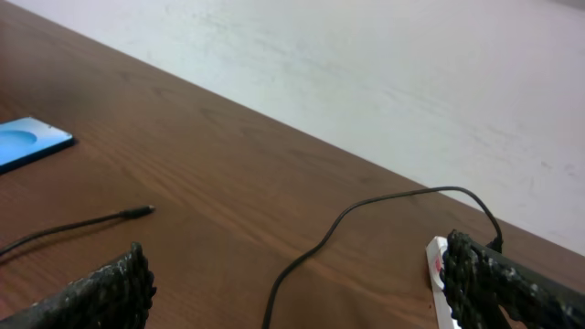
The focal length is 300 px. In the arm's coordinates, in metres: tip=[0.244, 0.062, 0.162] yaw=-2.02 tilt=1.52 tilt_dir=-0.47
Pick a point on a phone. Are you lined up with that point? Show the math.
Phone: at (31, 140)
Where the gripper would land if lowered straight down: below the picture
Error right in the picture ≈ -0.268 m
Error up in the picture ≈ 0.246 m
Picture right, in the arm's axes = (cos(yaw), sin(yaw)) = (cos(-2.02), sin(-2.02)) = (-0.434, -0.901)
Picture up, in the arm's axes = (-sin(yaw), cos(yaw)) = (0.901, -0.434)
Move = error right * picture right + error up * picture up = -0.268 * (-0.434, -0.901) + 0.246 * (0.901, -0.434) = (0.338, 0.135) m
Target = tip + move = (0.244, 0.062) + (0.338, 0.135) = (0.582, 0.197) m
Length of the move = sqrt(0.338^2 + 0.135^2) = 0.364 m
Lined up (within 0.02 m)? 0.364 >= 0.02, so no
